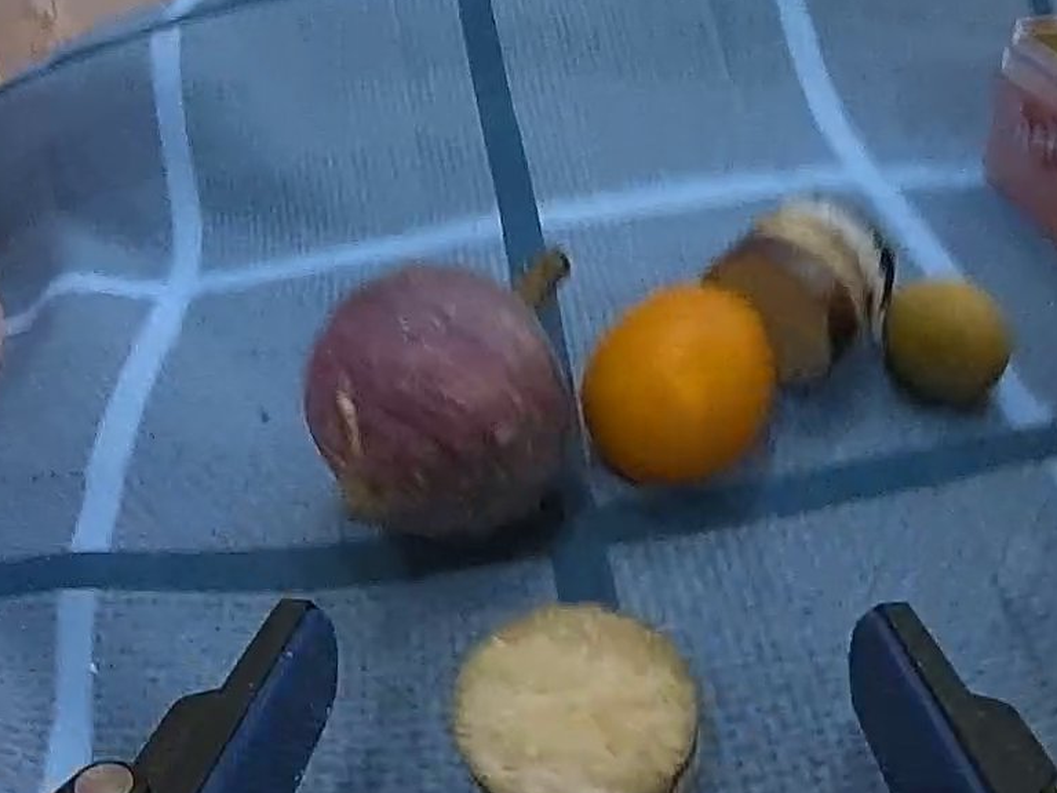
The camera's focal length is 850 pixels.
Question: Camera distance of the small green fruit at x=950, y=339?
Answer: 0.168 m

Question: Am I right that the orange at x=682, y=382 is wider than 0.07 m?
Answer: Nope

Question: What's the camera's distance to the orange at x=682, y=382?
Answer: 0.153 m

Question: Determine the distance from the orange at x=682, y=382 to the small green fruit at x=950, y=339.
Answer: 0.062 m

